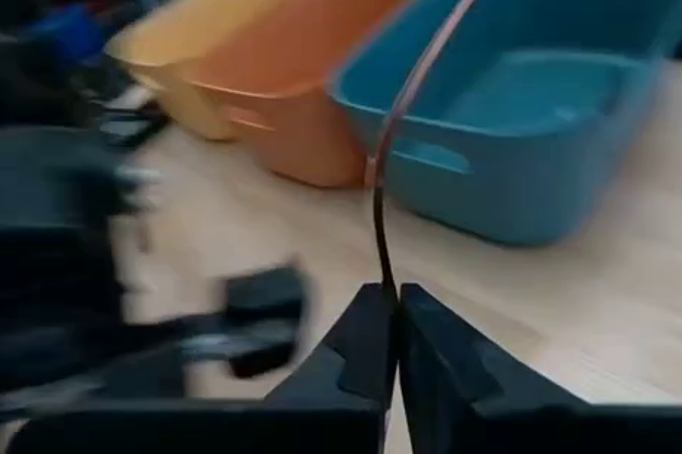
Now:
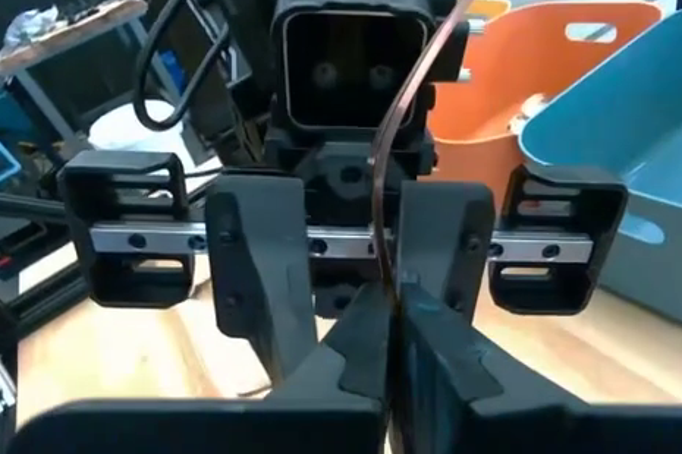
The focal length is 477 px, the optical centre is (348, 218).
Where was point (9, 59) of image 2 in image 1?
out of view
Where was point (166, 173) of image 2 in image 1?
moved
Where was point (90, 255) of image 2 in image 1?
moved
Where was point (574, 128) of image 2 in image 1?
[397, 67]
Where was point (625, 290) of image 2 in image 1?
[456, 219]
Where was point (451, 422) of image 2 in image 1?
on the gripper
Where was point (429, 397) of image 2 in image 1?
on the gripper
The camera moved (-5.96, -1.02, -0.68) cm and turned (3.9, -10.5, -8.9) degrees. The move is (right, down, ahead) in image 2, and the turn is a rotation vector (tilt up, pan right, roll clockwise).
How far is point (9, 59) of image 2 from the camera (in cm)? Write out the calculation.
Match in image 1: out of view, so can't triangulate
Estimated depth ≈ 200.2 cm
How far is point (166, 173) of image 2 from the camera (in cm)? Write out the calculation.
Match in image 1: it moved, so can't triangulate
Estimated depth ≈ 14.7 cm
